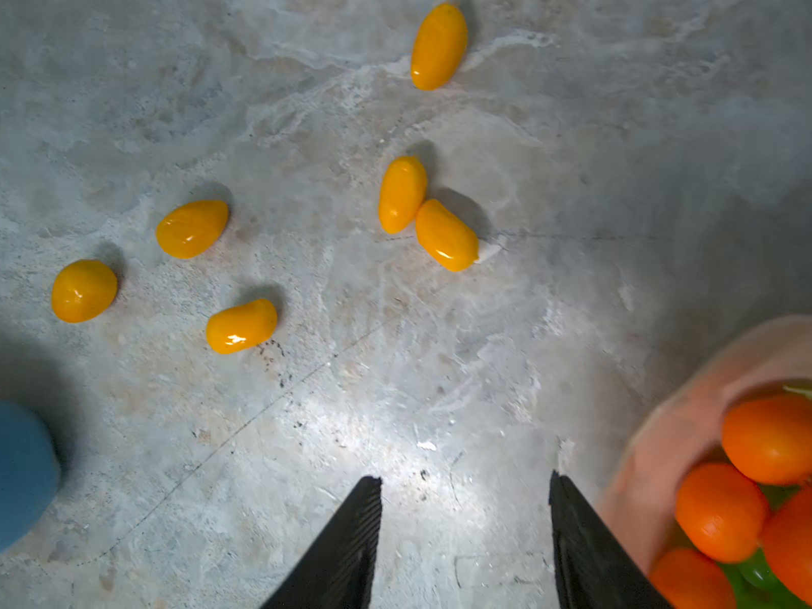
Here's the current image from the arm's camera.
(1) Q: lateral offset of the tangerine at (784, 442) from the end effector's fingertips.
Solution: Just about 5.5 inches to the right.
(2) Tell me how far into the scene the tangerine at (784, 442) sits, measured from the camera.
Solution: Estimated at 5.7 inches.
